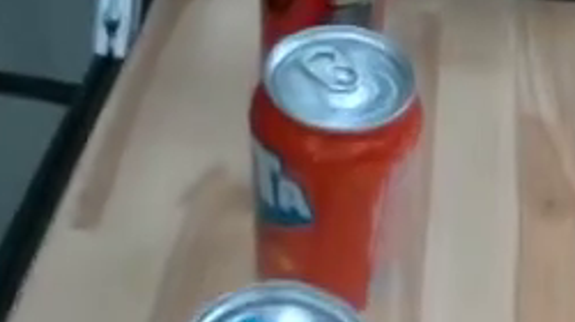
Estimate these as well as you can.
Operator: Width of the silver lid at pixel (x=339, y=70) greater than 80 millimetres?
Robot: no
